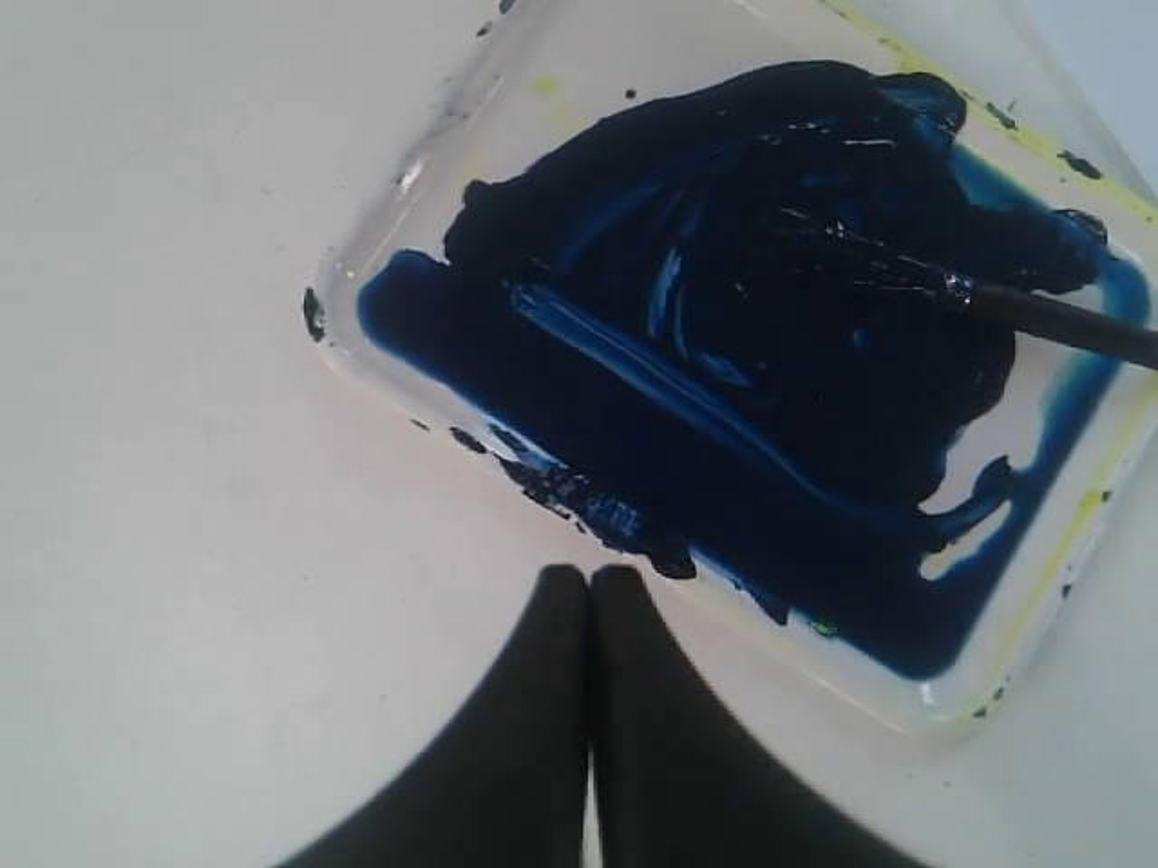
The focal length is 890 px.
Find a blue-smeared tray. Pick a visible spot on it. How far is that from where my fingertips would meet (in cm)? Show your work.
Where the fingertips would meet: pixel (589, 631), depth ≈ 12.0 cm
Blue-smeared tray: pixel (878, 478), depth ≈ 30.0 cm
Forward = object depth − fingertip depth = 30.0 − 12.0 = 18.0 cm
Right of the fingertips ≈ 9.9 cm
Down from the fingertips ≈ -0.4 cm
Straight-line distance = √(forward² + right² + down²) = √(18.0² + 9.9² + (-0.4)²) = 20.5 cm
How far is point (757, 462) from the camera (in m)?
0.297
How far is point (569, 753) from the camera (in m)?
0.077
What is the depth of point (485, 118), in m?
0.301
